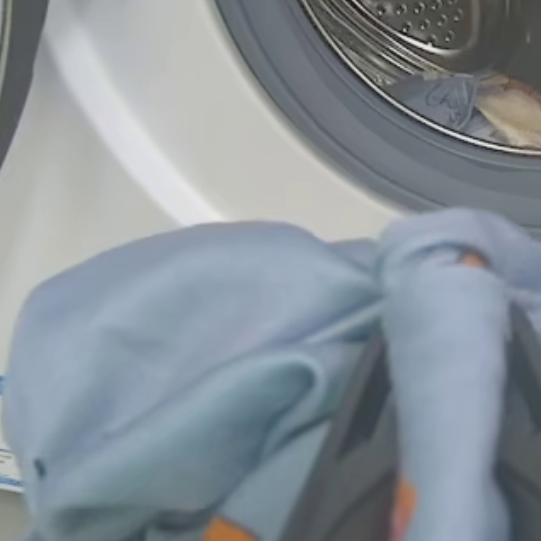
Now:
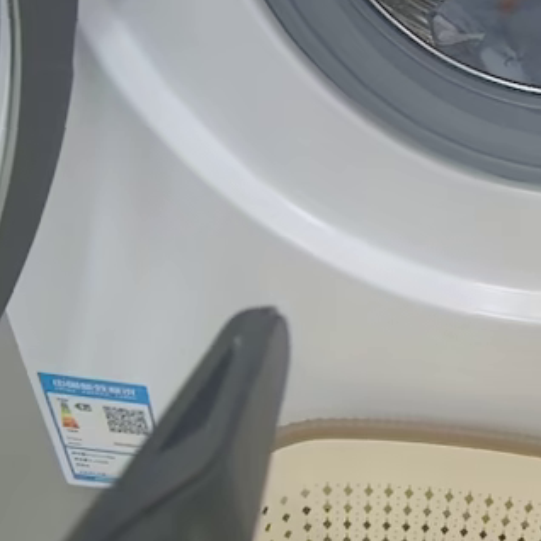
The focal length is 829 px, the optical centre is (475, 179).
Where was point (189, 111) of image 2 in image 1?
[137, 123]
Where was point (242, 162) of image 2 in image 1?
[182, 178]
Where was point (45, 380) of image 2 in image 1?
out of view
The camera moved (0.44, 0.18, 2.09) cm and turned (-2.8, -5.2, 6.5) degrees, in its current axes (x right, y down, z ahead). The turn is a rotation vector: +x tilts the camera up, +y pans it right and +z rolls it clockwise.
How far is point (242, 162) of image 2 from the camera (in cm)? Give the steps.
Same point in image 1: (182, 178)
Lens distortion: small
Corrected for the turn = (182, 178) rotated by (2.8, 5.2, -6.5) degrees = (263, 166)
Disparity in x = 263 - 242 = 21 px
Pixels from centre = 263 - 475 = -212 px
Depth = (focal length * move right - pixels from centre * move ahead) / disparity = (829 * 0.44 - (-212) * 2.09) / 21 = (364.76 - (-443.08)) / 21 = 807.84 / 21 = 38.5 cm
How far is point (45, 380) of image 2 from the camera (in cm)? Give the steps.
Same point in image 1: out of view, so can't triangulate
Estimated depth ~ 47.0 cm
